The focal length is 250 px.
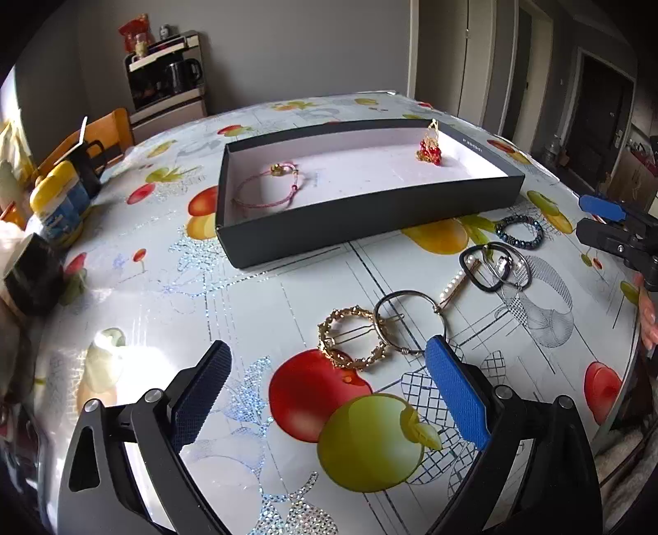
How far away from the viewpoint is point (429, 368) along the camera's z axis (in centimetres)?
10.5

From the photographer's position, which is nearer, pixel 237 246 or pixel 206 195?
pixel 237 246

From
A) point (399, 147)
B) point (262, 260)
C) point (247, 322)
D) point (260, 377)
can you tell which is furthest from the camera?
point (399, 147)

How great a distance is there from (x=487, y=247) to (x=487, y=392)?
0.490ft

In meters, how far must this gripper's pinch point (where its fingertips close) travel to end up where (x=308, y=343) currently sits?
0.016

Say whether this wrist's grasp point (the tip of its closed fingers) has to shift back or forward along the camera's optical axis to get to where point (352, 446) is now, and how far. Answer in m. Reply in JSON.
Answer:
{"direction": "back", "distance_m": 0.029}

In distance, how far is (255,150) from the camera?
0.868ft

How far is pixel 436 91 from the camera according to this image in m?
1.654

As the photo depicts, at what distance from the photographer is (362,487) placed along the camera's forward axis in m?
0.087

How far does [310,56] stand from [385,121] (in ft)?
4.143

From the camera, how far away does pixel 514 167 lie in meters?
0.202

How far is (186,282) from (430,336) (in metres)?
0.175

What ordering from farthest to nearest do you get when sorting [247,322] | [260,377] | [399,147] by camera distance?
1. [399,147]
2. [247,322]
3. [260,377]

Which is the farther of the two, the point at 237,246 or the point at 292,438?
the point at 237,246

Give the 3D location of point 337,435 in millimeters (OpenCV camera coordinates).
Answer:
(4, 80, 106)

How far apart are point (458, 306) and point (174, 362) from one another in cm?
18.7

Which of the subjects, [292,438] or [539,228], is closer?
[292,438]

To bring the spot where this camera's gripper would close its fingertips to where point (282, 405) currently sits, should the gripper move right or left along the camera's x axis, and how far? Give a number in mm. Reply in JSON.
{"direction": "left", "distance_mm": 24}

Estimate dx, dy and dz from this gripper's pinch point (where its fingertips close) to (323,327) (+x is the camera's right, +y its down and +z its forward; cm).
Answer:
(-0.3, -0.4, 1.0)

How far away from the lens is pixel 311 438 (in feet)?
0.345

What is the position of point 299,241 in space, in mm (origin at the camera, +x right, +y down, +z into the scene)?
(-21, -21, 175)

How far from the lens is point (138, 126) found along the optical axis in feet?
2.289

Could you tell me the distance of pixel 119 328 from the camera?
0.144 meters

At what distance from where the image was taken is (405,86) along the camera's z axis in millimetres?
1329

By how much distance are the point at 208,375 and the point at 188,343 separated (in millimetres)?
70

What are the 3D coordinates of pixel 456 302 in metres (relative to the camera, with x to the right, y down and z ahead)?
(0.084, 0.020, 0.152)

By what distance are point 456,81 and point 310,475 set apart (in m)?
2.662
